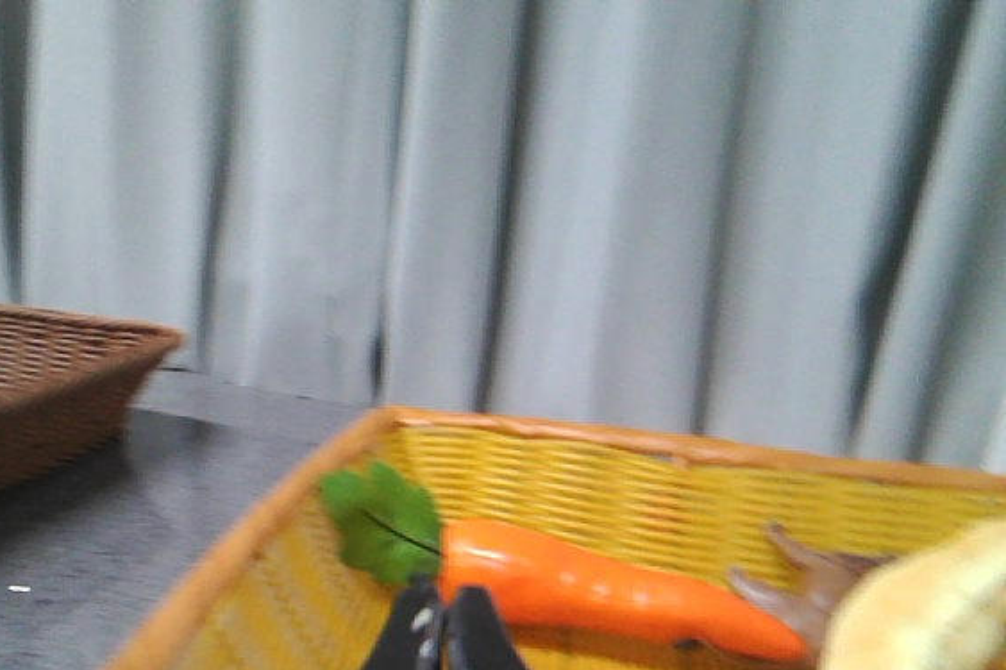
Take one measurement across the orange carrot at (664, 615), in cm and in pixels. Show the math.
Physical size ≈ 14.3 cm
Endpoints: (442, 556), (807, 653)
Size in the image = √((807 − 442)² + (653 − 556)²) = 378 px
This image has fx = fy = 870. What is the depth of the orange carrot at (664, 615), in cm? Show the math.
Distance = focal length × physical size / size in the image = 870 × 14.3 / 378 = 32.9 cm
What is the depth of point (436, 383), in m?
0.672
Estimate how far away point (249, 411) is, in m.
0.647
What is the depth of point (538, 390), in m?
0.665
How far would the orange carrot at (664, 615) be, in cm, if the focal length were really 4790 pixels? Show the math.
Distance = focal length × physical size / size in the image = 4790 × 14.3 / 378 = 181.2 cm
